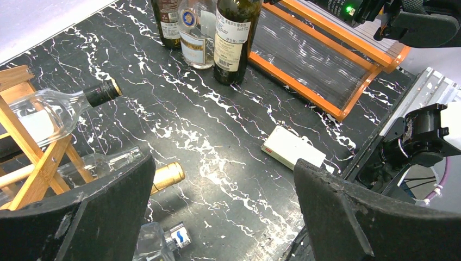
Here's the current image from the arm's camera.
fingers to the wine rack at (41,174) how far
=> 22.6 cm
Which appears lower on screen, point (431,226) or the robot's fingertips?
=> point (431,226)
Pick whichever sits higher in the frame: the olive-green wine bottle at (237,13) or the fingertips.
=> the olive-green wine bottle at (237,13)
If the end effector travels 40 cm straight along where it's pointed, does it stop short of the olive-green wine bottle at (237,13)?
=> no
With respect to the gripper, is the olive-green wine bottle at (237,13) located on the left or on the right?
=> right
